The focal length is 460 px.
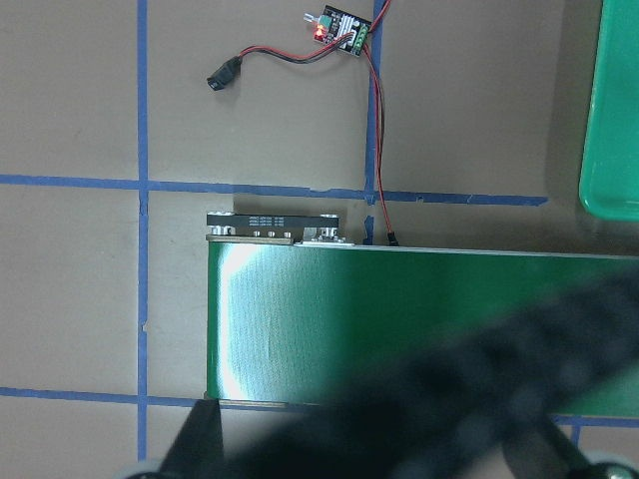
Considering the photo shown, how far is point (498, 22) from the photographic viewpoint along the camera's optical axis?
0.463 m

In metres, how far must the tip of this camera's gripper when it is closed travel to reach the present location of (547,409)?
0.160

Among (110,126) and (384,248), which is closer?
(384,248)

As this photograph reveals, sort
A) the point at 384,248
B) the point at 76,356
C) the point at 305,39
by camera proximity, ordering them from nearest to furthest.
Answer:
the point at 384,248, the point at 305,39, the point at 76,356

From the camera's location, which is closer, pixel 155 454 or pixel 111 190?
pixel 111 190

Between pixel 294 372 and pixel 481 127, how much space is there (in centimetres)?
30.9

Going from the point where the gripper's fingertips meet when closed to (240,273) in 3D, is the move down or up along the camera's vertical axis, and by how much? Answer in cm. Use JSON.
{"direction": "up", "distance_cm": 2.8}

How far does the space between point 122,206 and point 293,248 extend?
0.672 feet

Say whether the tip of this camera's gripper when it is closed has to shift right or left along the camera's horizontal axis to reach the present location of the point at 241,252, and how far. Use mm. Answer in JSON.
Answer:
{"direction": "left", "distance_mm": 86}

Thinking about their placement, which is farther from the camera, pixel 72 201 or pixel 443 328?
pixel 72 201

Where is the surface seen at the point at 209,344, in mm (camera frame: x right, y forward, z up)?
(-106, 433, -97)

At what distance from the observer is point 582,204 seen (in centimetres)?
46.2

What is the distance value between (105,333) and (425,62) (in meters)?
0.447

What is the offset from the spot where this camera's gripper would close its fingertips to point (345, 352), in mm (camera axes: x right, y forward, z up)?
(9, 267, -45)

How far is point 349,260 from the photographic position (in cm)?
41.8

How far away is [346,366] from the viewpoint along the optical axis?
42.8cm

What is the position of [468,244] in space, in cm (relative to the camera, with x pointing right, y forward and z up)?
(15.5, 48.9, -0.4)

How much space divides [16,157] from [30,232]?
8.0 centimetres

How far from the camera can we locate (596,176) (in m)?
0.477

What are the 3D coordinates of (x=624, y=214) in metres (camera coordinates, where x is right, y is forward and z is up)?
(0.299, 0.457, 0.027)

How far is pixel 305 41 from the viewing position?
1.536ft

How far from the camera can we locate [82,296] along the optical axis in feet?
1.655

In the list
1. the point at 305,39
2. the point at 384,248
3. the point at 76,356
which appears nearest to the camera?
the point at 384,248

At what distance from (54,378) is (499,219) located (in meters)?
0.517

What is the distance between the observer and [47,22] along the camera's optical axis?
472 millimetres

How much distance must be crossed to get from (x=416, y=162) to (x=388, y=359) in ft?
0.664

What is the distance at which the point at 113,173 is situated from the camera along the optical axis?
0.488 m
